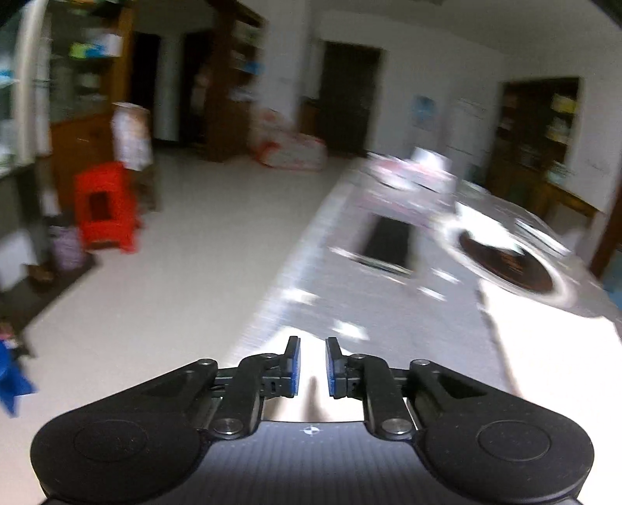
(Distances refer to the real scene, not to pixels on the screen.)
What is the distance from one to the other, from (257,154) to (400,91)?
252.1 cm

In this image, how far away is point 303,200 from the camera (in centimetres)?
243.3

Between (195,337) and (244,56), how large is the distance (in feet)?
11.762

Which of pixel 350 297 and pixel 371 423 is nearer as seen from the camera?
pixel 371 423

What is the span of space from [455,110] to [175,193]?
3904 mm

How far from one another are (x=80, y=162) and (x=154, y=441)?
1.902 metres

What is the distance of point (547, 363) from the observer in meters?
0.220

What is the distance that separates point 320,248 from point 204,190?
2377 millimetres

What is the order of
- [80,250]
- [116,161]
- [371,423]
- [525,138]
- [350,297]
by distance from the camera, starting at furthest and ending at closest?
[525,138] → [116,161] → [80,250] → [350,297] → [371,423]

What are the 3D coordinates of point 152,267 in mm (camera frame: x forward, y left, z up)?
(1386, 858, 31)

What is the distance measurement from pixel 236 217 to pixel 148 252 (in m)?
0.702

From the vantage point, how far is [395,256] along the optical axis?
0.361 m

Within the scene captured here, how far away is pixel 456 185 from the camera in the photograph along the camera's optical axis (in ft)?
2.940

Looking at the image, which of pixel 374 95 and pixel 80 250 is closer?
pixel 80 250

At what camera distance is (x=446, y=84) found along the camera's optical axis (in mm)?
3519

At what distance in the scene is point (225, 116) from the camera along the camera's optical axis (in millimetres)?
3142

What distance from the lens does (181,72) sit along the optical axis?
329.0 centimetres

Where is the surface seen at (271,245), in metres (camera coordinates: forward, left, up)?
(1.715, 0.249, 0.166)

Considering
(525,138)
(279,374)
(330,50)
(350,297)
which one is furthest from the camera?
(330,50)

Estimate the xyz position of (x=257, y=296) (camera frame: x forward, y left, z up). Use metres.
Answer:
(1.309, 0.255, -0.109)

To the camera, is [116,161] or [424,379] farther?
[116,161]

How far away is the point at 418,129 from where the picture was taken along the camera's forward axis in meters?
4.041

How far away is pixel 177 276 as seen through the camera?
1355 millimetres
